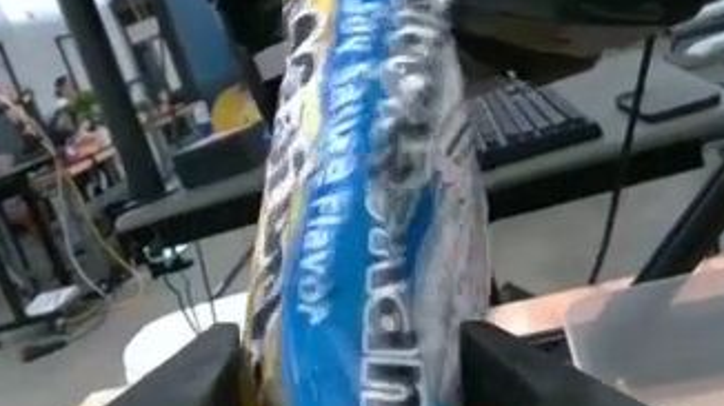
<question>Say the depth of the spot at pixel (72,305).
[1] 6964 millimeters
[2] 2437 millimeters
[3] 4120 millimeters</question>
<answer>[3] 4120 millimeters</answer>
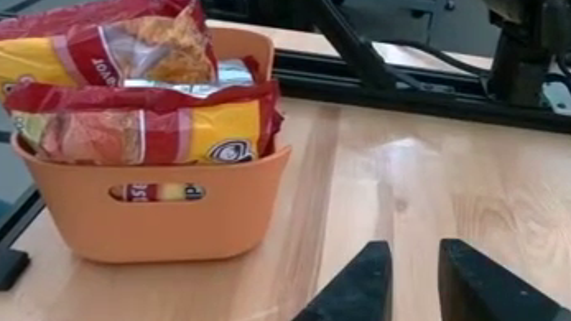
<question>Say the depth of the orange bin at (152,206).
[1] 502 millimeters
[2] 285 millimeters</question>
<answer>[2] 285 millimeters</answer>
